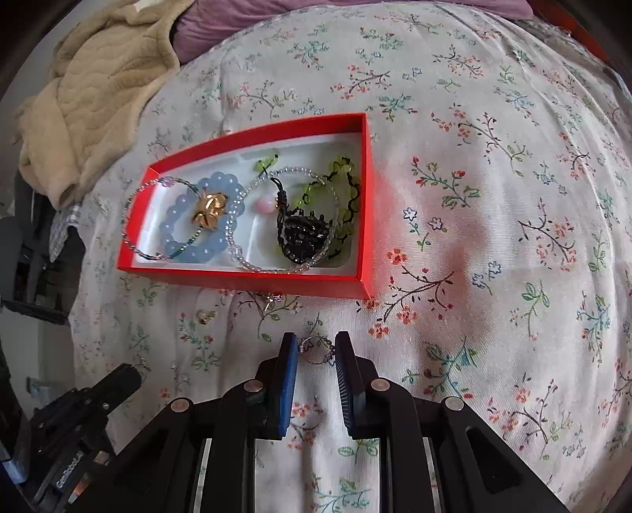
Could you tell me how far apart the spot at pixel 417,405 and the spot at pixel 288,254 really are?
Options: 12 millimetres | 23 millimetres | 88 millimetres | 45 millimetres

88 millimetres

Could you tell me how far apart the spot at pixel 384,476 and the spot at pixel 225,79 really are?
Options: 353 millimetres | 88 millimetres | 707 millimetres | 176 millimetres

353 millimetres

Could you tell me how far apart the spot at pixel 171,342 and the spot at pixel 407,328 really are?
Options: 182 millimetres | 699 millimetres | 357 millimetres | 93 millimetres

182 millimetres

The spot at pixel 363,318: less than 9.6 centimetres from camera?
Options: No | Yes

No

